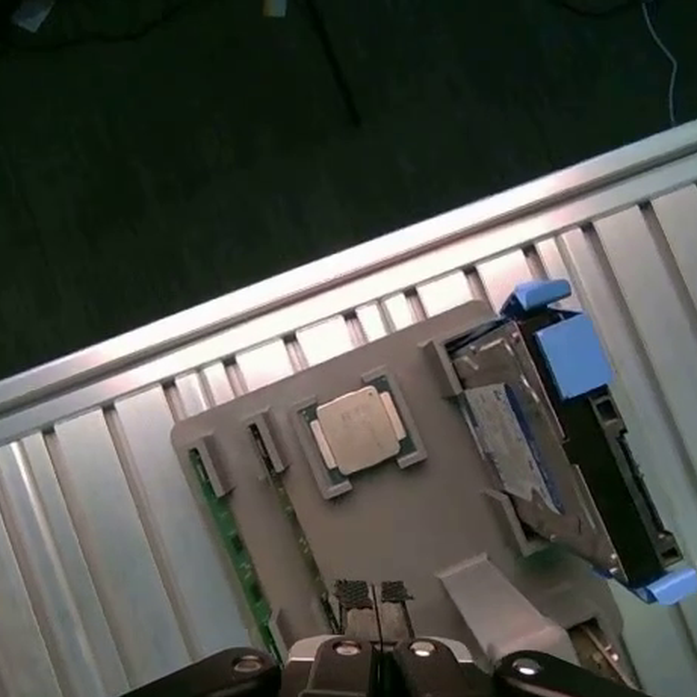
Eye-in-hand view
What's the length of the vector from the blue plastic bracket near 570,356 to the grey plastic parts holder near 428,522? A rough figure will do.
Close to 18 centimeters.
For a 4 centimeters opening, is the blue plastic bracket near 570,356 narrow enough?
Yes.
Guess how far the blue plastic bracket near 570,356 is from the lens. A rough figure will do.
Around 21 centimeters.
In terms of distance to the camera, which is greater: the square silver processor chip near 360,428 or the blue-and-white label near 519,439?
The square silver processor chip is the more distant one.
